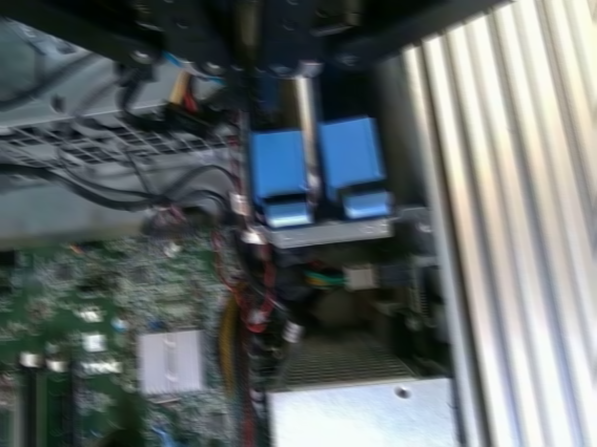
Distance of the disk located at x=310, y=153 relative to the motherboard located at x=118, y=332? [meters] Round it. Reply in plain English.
Looks like 0.22 m.
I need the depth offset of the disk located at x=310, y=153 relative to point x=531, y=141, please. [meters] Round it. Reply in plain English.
Looks like -0.15 m.
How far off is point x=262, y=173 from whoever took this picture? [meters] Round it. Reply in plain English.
The camera is 0.17 m from point x=262, y=173.
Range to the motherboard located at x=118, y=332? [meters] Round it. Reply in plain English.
Estimated at 0.30 m.
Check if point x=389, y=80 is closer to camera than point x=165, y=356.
Yes
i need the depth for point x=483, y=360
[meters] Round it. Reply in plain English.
That's 0.31 m.
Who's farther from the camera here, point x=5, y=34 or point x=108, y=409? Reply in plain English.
I think point x=108, y=409.
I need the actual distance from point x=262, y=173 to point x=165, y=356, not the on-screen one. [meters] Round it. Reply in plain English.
Around 0.18 m.
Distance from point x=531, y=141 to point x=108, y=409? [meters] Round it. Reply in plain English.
Looks like 0.38 m.
